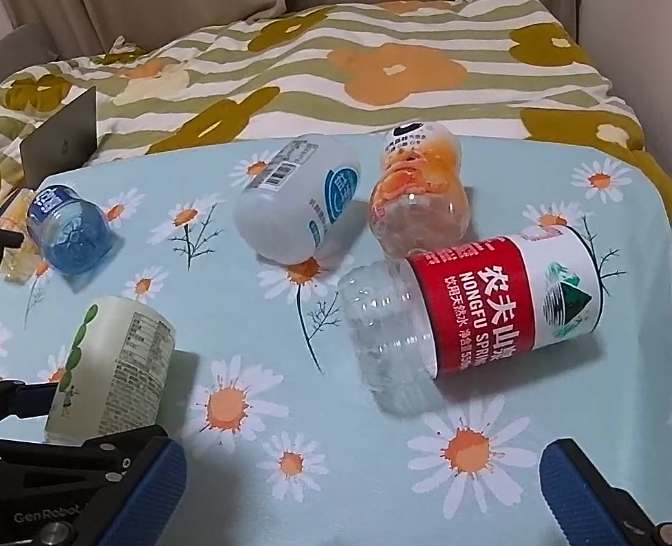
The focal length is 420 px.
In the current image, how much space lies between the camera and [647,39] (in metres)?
0.686

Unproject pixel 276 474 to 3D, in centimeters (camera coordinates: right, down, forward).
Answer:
(-3.2, 10.3, 20.0)

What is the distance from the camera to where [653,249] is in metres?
0.215

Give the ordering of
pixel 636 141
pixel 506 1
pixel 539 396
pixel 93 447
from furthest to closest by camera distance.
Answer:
pixel 506 1 > pixel 636 141 > pixel 539 396 > pixel 93 447

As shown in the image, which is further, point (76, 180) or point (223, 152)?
point (76, 180)

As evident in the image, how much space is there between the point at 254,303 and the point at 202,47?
126.1 cm

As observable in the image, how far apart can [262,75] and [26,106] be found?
0.822 meters

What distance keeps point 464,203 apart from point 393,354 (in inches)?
3.88

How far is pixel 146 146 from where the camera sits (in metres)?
0.863

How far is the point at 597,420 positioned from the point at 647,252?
0.121 m

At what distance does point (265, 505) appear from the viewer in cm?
18.9

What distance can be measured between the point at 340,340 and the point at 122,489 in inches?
6.80

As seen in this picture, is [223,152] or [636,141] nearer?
[223,152]

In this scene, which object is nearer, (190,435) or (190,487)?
(190,487)

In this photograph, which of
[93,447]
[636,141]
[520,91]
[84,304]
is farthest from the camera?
[520,91]

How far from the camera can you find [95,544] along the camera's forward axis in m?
0.060

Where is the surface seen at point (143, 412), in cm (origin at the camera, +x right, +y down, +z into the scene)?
(-10.5, 7.3, 20.3)

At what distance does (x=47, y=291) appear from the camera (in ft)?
1.099

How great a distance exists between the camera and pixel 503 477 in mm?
177

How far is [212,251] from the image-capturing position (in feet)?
1.026

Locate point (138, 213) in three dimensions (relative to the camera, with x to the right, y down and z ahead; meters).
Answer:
(-0.187, -0.060, 0.370)

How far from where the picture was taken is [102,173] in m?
0.444

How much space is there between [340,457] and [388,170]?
0.542 ft
